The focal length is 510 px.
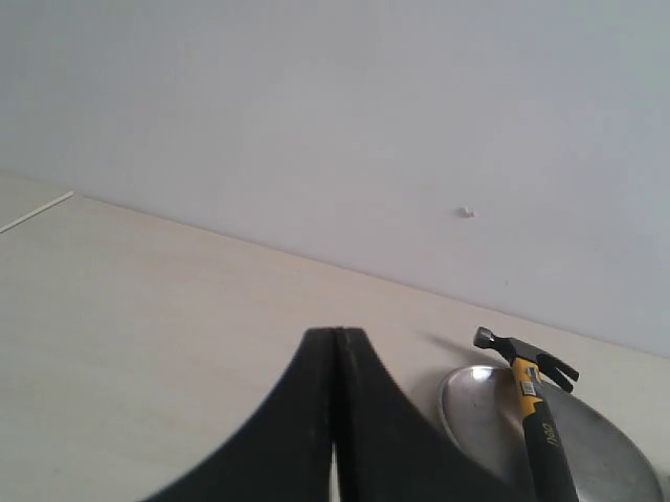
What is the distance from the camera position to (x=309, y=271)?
0.686m

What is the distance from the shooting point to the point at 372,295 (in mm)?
670

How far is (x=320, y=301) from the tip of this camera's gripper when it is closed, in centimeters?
50.2

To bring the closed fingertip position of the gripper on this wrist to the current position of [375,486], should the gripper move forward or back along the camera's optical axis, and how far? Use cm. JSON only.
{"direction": "back", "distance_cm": 5.9}

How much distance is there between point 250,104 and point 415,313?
33.5cm

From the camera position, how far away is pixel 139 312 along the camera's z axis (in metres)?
0.509

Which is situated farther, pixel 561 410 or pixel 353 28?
pixel 353 28

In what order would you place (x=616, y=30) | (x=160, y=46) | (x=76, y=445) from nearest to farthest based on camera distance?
(x=76, y=445)
(x=616, y=30)
(x=160, y=46)

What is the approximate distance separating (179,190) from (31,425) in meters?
0.390

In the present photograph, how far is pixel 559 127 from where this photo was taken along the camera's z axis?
61.8cm

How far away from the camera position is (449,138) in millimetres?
635

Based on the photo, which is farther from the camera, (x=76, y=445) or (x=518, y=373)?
(x=518, y=373)

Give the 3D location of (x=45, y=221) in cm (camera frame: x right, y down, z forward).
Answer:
(-34.8, -0.8, 63.0)

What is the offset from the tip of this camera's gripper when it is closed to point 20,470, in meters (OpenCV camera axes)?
(-0.198, 0.120, 0.206)

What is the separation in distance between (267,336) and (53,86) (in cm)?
43.0

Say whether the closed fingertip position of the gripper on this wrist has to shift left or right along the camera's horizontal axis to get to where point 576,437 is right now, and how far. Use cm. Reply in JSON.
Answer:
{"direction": "right", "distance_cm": 23.1}

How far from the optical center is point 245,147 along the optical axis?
667 mm

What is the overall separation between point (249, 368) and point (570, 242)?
449 millimetres

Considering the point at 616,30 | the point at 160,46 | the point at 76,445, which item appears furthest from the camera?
the point at 160,46

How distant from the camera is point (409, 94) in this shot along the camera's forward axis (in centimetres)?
61.8

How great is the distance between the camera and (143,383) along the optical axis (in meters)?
0.422

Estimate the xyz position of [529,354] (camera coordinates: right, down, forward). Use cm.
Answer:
(20.9, 13.5, 55.5)

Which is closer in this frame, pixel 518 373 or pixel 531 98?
pixel 518 373

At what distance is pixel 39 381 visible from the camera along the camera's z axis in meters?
0.397

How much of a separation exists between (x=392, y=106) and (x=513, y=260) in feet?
0.870

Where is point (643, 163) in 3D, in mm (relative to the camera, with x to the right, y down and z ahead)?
(373, -78, 627)

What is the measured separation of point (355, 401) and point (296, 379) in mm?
12
